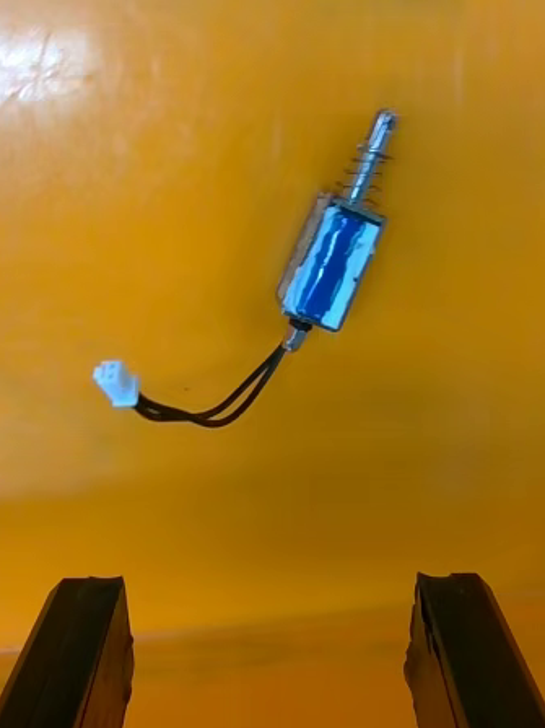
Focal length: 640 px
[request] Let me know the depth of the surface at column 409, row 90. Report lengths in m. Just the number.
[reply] 0.148
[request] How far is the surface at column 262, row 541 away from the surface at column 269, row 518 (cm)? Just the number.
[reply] 0.8
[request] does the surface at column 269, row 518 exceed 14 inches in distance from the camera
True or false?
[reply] false
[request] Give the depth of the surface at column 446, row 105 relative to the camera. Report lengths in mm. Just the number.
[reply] 150
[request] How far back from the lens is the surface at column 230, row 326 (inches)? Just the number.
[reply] 6.5
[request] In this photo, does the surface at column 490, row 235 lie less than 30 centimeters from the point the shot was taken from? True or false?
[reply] true
